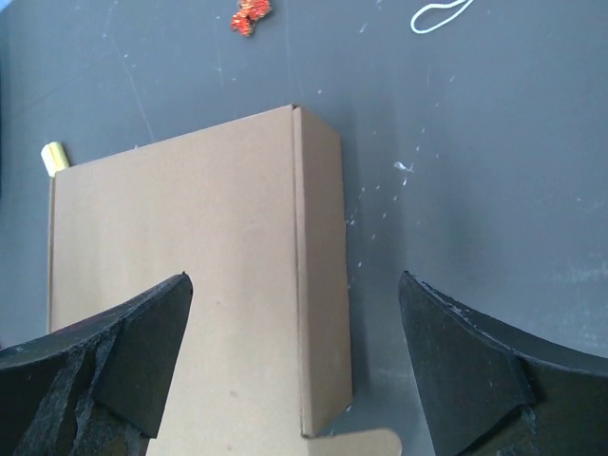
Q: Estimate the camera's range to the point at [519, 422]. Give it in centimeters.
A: 6.9 centimeters
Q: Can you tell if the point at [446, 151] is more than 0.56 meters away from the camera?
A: no
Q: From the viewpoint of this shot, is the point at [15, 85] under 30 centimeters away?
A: no
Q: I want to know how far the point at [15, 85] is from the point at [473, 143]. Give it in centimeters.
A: 60.1 centimeters
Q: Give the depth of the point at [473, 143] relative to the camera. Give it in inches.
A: 8.7 inches
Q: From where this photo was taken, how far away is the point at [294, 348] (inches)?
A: 7.9 inches
